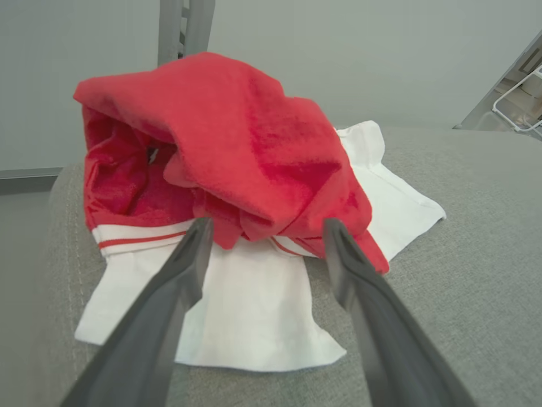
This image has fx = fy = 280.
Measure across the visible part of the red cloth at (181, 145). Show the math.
Actual size ≈ 16.7 cm
Edge pixels: (85, 131), (351, 171)
Apparent size = √((351 - 85)² + (171 - 131)²) = 269 px
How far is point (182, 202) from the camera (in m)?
0.187
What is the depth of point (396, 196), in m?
0.253
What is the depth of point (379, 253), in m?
0.173
